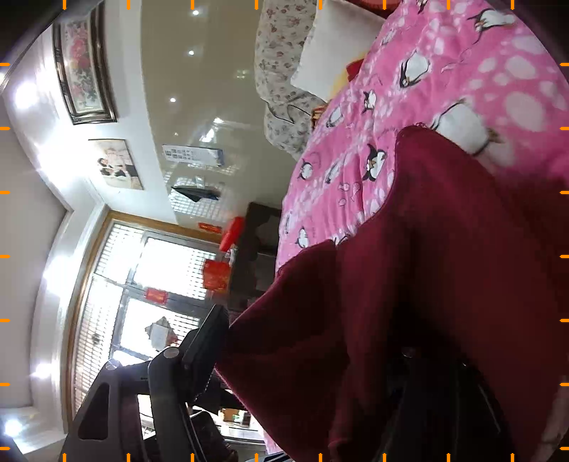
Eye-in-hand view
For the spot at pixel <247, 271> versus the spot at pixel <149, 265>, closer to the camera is the spot at pixel <247, 271>.
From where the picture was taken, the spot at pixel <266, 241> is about 255 cm away.
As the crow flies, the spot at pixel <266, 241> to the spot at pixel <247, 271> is 86 cm.
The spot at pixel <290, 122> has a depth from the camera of 82 cm.
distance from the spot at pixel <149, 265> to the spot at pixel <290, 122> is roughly 239 cm
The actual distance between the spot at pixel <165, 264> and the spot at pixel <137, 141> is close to 152 cm.
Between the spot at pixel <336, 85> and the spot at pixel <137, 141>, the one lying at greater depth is the spot at pixel <137, 141>.
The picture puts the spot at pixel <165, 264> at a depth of 239 cm.
